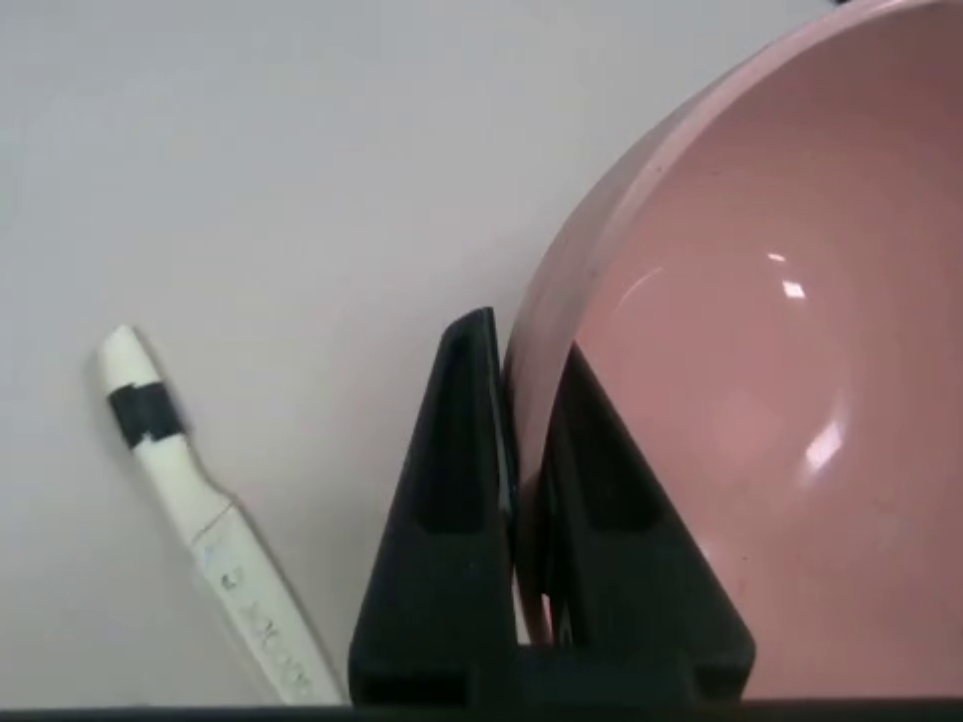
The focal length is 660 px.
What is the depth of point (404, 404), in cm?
31.6
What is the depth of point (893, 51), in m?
0.11
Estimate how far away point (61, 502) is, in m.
0.27
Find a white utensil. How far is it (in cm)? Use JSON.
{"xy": [201, 532], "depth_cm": 26.2}
